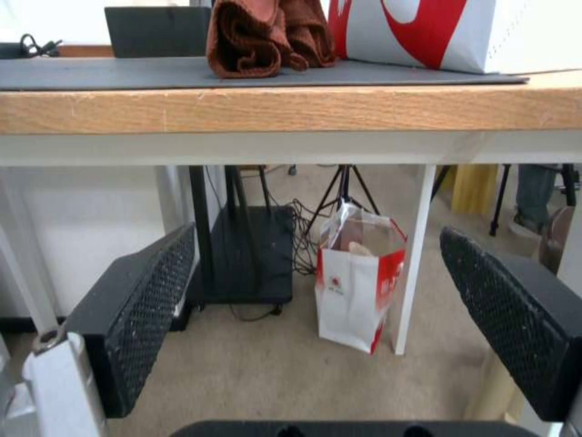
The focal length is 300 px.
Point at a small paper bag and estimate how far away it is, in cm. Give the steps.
Pixel: (357, 285)
Edges: (317, 262), (394, 288)
Size in the image = sqrt((394 - 317)**2 + (288 - 262)**2) = 81 px
True size ~ 27.7 cm
Depth = focal length * true size / size in the image = 300 * 27.7 / 81 = 102.6 cm
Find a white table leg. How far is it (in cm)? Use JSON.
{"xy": [412, 255], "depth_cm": 94.4}
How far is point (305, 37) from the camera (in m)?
0.317
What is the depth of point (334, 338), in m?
1.104
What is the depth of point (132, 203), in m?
1.014
